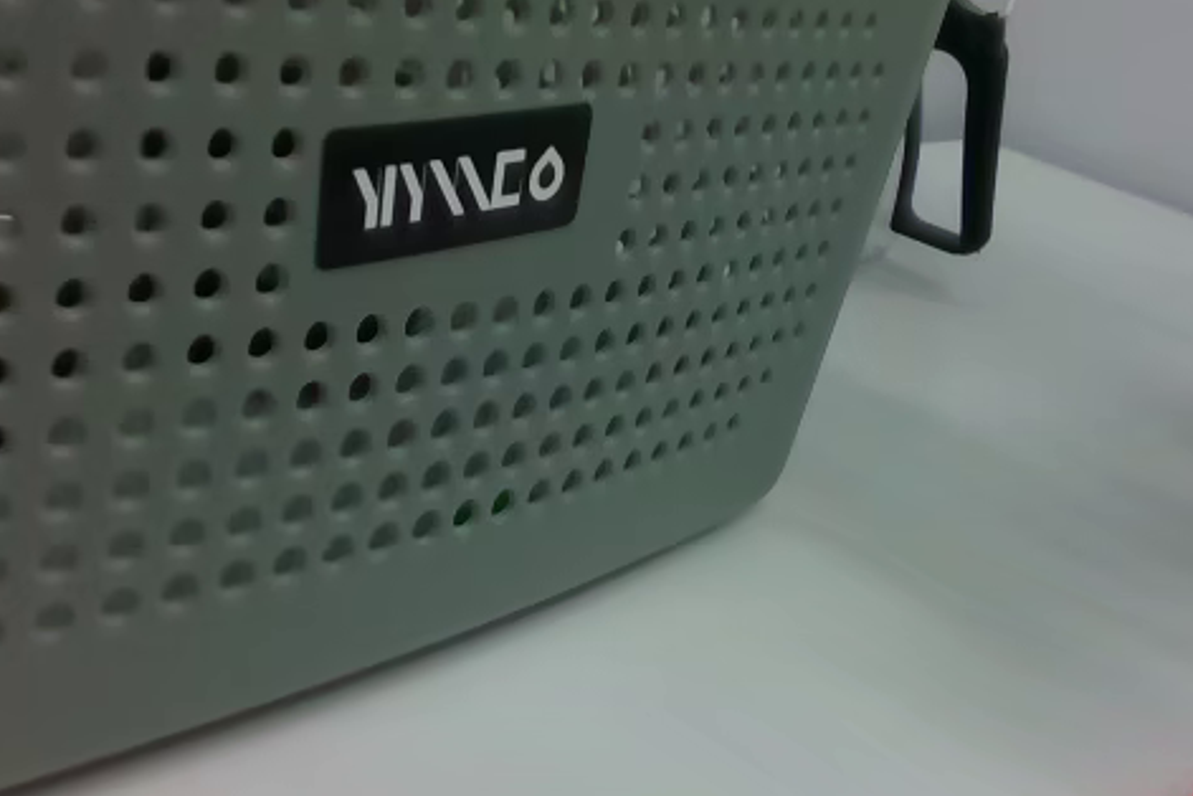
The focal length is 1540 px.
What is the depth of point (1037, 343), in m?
0.612
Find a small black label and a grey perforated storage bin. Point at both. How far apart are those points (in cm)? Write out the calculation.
Small black label: pixel (436, 186), depth ≈ 24.5 cm
Grey perforated storage bin: pixel (183, 455), depth ≈ 23.4 cm
Gap in the image plane ≈ 5.7 cm
Depth gap = 24.5 - 23.4 = 1.1 cm
Total distance = sqrt(gap in the image plane^2 + depth gap^2) = sqrt(5.7^2 + 1.1^2) = 5.8 cm
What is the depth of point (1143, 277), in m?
0.747
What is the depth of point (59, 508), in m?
0.223
